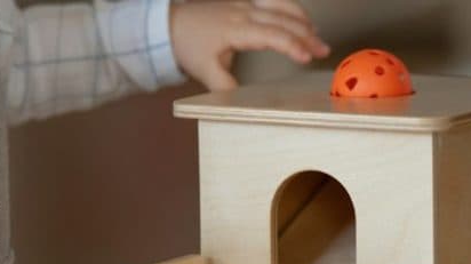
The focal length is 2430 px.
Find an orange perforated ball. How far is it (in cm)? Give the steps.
Pixel: (370, 77)
Endpoints: (334, 77), (409, 76)
Span in pixels = √((409 − 334)² + (77 − 76)²) = 75 px
True span ≈ 3.6 cm
Distance from the camera = focal length × true span / span in pixels = 2430 × 3.6 / 75 = 116.6 cm
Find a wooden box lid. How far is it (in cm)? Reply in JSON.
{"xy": [375, 113], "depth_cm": 107.9}
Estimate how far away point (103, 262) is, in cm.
143.9
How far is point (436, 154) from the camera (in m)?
1.073
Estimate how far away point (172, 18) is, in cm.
129.1
